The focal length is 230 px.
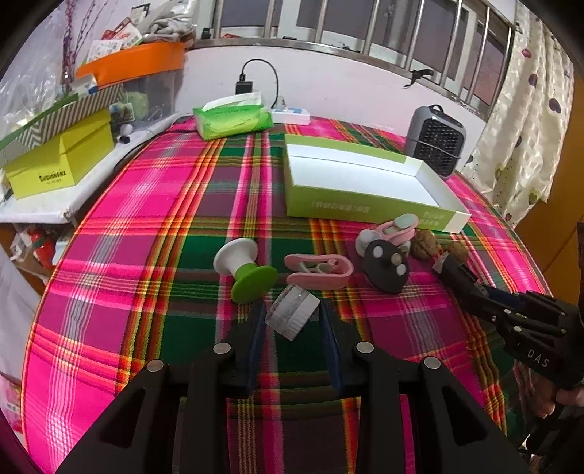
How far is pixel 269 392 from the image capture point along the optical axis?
0.11 metres

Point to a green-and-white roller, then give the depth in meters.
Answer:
(252, 274), 0.128 meters

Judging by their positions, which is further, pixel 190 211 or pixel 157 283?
pixel 190 211

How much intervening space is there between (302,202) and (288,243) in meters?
0.04

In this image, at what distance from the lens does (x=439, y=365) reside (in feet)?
0.19

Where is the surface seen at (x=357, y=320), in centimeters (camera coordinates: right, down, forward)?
(4.6, 5.2, 15.0)

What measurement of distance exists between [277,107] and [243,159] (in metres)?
0.26

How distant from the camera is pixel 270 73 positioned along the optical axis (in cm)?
47.1

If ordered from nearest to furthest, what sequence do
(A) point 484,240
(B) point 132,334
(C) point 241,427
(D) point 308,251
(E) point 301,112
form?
(C) point 241,427 → (B) point 132,334 → (D) point 308,251 → (A) point 484,240 → (E) point 301,112

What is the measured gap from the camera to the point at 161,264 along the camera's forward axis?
159 millimetres

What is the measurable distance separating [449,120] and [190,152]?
443 millimetres

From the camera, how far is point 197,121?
1.057 ft

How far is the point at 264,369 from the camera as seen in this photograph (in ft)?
0.39

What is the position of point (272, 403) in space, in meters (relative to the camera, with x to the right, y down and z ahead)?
(-0.011, 0.088, 0.105)

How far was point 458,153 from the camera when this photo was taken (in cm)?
30.8

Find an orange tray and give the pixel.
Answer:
(139, 62)

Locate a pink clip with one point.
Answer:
[319, 270]

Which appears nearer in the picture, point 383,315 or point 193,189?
point 383,315

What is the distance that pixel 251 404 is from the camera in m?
0.10

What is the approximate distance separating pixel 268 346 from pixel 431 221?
0.737 ft
